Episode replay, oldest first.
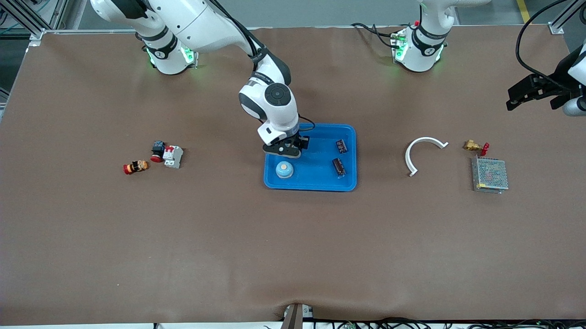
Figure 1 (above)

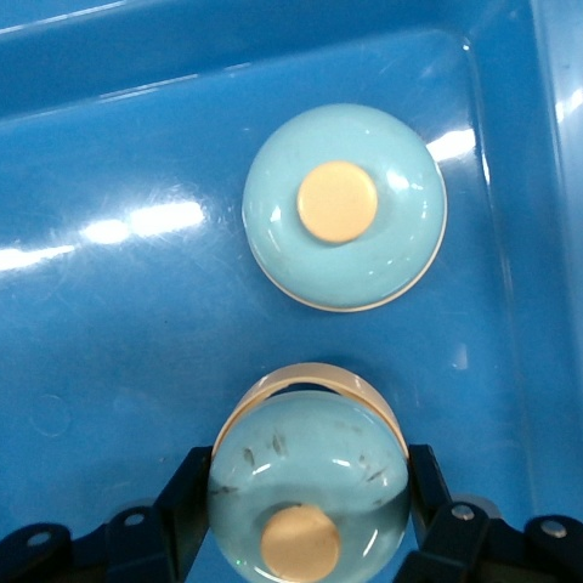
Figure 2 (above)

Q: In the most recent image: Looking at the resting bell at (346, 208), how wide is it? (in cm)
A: about 6 cm
